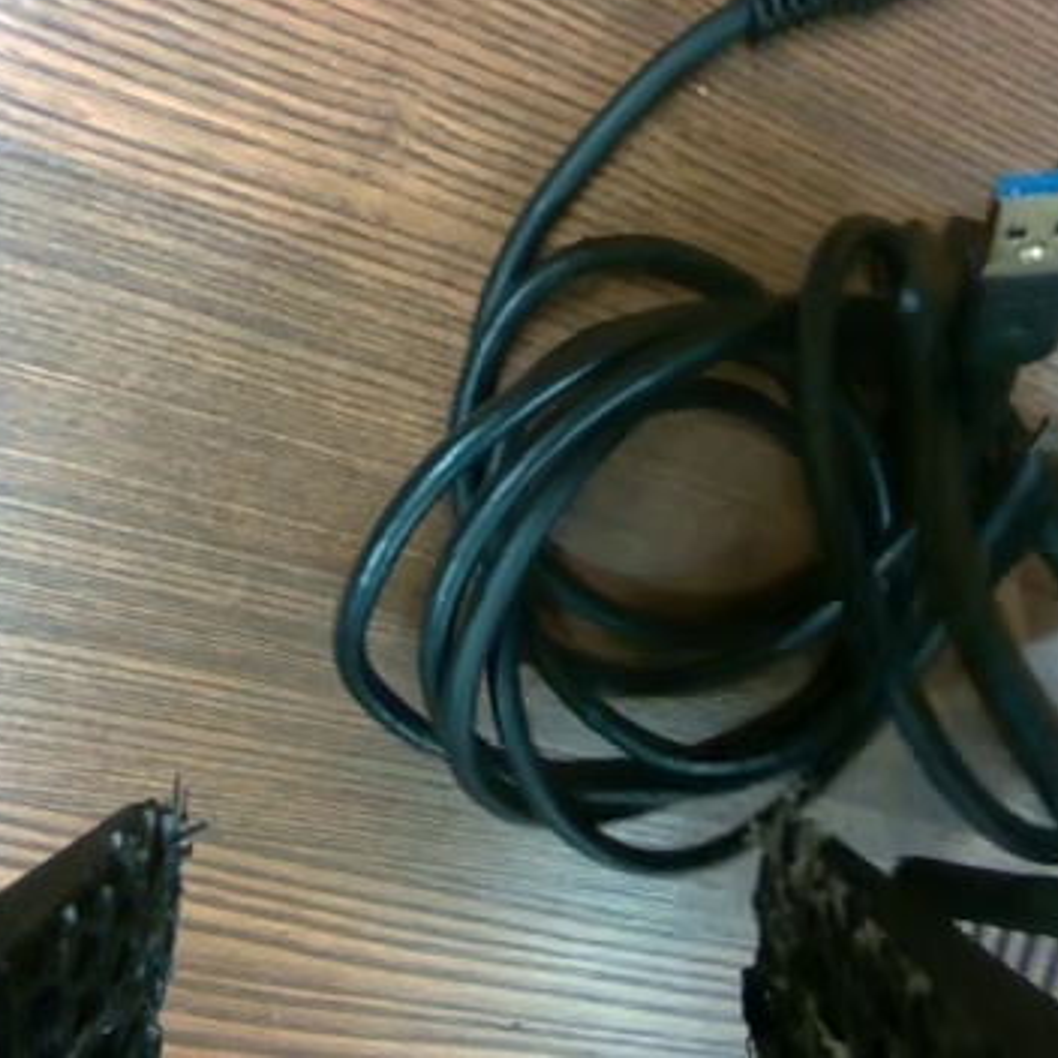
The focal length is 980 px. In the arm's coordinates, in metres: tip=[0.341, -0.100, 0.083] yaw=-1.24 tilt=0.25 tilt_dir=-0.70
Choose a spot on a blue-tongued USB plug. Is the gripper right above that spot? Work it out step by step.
Blue-tongued USB plug: at (1038, 253)
Where the gripper would land: (377, 562)
Offset right in the image ~ 0.095 m
Offset up in the image ~ 0.054 m
Image right, in the arm's axes = (cos(yaw), sin(yaw)) = (cos(-1.24), sin(-1.24)) = (0.325, -0.946)
Image up, in the arm's axes = (-sin(yaw), cos(yaw)) = (0.946, 0.325)
Move = offset right * image right + offset up * image up = 0.095 * (0.325, -0.946) + 0.054 * (0.946, 0.325) = (0.082, -0.072) m
New position = tip + move = (0.341, -0.100) + (0.082, -0.072) = (0.423, -0.172) m
Distance to move = sqrt(0.082**2 + (-0.072)**2) = 0.109 m
Lined up (within 0.02 m)? 0.109 >= 0.02, so no
